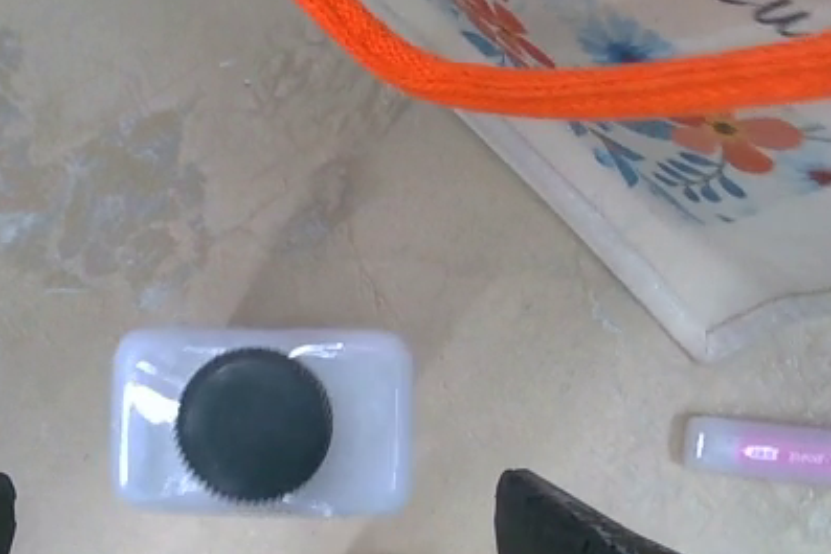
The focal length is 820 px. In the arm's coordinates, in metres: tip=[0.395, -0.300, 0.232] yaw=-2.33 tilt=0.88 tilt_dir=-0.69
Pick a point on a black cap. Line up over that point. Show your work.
Black cap: at (256, 414)
Going straight down, the gripper lands at: (269, 473)
Offset right in the image ≈ -0.003 m
Offset up in the image ≈ 0.014 m
Image right, in the arm's axes = (cos(yaw), sin(yaw)) = (cos(-2.33), sin(-2.33)) = (-0.688, -0.725)
Image up, in the arm's axes = (-sin(yaw), cos(yaw)) = (0.725, -0.688)
Move = offset right × image right + offset up × image up = -0.003 × (-0.688, -0.725) + 0.014 × (0.725, -0.688) = (0.012, -0.007) m
Target = tip + move = (0.395, -0.300) + (0.012, -0.007) = (0.407, -0.307) m
Distance to move = √(0.012² + (-0.007)²) = 0.014 m
Lined up already (within 0.02 m)? 0.014 < 0.02, so yes
